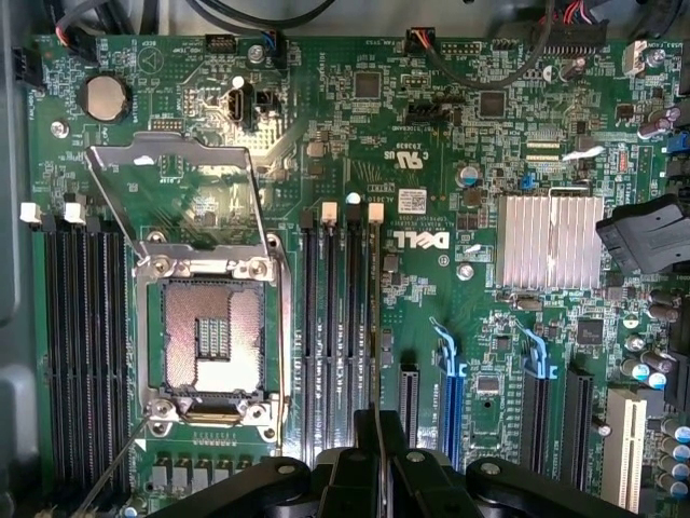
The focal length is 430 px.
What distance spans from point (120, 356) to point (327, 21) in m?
0.195

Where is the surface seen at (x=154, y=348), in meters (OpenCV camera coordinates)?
(-0.094, 0.042, 0.210)

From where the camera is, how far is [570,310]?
8.02 inches

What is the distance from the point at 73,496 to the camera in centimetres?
21.0

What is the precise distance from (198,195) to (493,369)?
167 mm

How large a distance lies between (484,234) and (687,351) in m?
0.105

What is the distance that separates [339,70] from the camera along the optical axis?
0.198 meters

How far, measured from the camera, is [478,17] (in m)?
0.206

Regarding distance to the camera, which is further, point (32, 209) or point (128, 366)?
point (128, 366)

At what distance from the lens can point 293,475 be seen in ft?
0.318

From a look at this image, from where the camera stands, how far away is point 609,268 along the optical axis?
0.201 metres

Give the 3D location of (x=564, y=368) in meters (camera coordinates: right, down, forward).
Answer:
(0.108, 0.051, 0.206)

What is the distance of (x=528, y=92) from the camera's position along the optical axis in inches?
7.71

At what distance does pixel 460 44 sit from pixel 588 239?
106 mm

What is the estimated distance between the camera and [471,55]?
0.196 m

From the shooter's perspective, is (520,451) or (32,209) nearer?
(32,209)

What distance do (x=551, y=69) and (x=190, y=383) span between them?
9.02 inches

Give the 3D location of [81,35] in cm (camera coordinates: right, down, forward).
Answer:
(-11.9, -10.3, 19.0)

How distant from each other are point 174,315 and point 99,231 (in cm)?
5.1

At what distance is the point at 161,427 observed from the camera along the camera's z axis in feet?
0.701
